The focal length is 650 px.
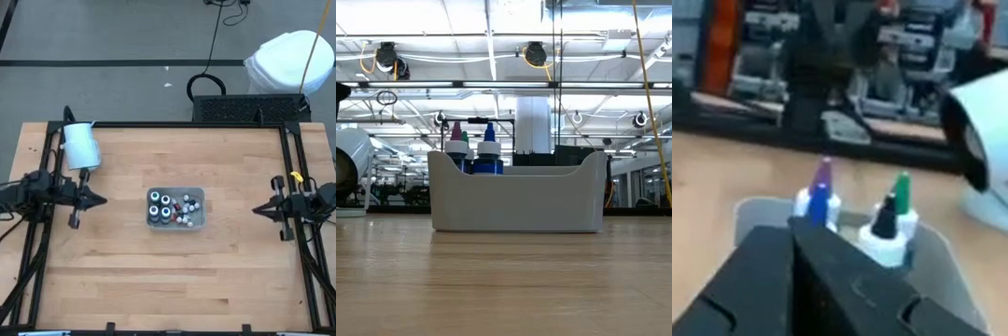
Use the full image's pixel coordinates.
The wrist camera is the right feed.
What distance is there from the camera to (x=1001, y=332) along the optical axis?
50.9 cm

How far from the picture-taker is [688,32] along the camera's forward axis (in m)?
2.73

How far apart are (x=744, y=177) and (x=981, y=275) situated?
0.25m

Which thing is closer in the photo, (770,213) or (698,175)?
(770,213)

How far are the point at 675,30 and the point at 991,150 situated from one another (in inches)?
93.07

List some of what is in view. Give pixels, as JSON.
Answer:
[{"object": "bottles", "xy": [883, 245]}]

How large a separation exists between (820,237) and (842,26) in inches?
19.25

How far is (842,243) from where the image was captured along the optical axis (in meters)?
0.10

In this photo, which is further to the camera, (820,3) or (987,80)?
(987,80)

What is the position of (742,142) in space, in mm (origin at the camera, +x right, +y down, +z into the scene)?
(-119, -31, 768)

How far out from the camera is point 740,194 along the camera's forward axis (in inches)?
25.03

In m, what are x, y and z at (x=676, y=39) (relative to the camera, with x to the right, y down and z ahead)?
(-0.722, -0.571, 2.759)

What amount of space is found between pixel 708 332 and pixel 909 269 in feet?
1.21

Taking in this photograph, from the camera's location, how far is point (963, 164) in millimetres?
703

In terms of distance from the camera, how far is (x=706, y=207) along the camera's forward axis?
59.3 cm

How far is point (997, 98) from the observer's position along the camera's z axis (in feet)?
2.10

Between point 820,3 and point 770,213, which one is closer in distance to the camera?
point 770,213

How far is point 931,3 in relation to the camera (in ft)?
7.54
